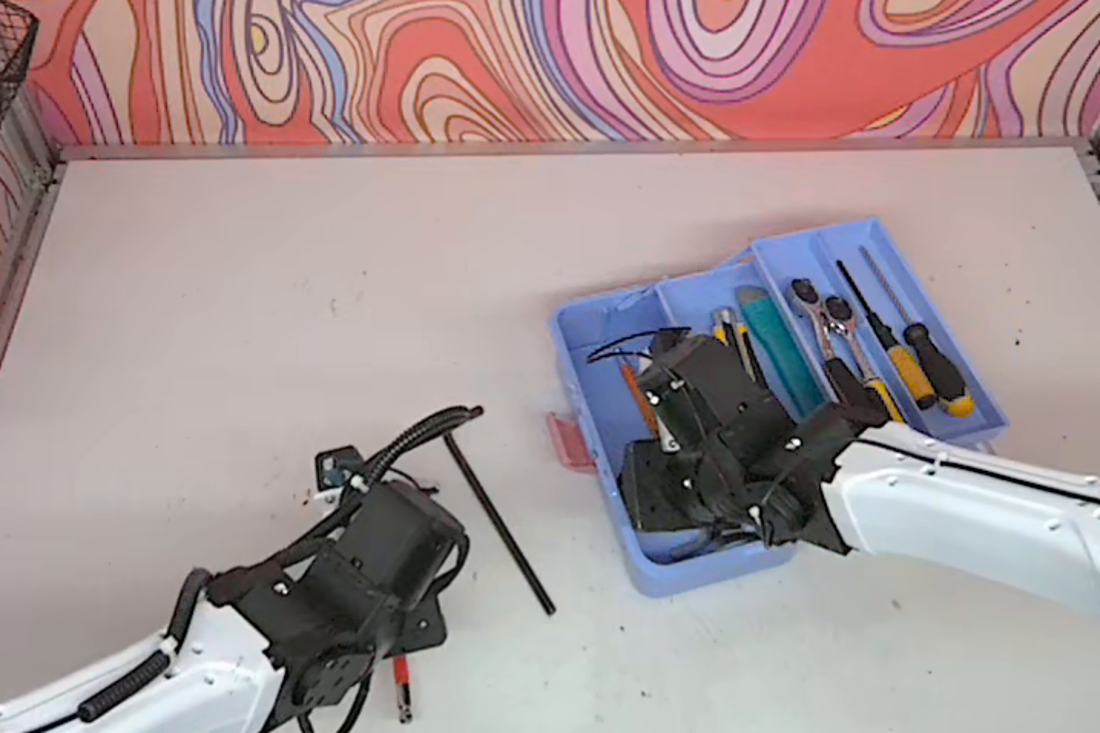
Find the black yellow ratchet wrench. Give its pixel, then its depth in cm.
(841, 312), 94.9 cm
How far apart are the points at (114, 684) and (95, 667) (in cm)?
1.5
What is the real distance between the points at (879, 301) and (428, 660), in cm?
48.2
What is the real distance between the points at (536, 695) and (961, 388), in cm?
41.3
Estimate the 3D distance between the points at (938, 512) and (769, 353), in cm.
39.6
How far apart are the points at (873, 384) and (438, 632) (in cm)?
39.7
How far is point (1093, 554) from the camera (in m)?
0.504
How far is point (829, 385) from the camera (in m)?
0.895
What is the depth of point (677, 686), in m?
0.868
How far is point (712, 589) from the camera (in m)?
0.921
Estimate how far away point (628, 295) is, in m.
1.027
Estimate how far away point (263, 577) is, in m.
0.633
